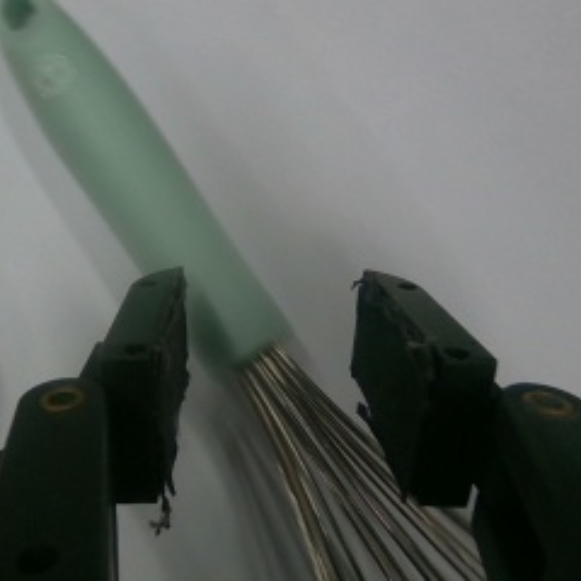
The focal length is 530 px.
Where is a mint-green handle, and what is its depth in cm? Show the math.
Location: (114, 151)
Edge pixels: (93, 200), (169, 148)
Apparent span = sqrt((169 - 93)**2 + (200 - 148)**2) = 92 px
Real span ~ 2.4 cm
Distance = focal length * real span / apparent span = 530 * 2.4 / 92 = 13.8 cm
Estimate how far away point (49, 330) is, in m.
0.134
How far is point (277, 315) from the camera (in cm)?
12.7
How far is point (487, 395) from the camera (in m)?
0.072
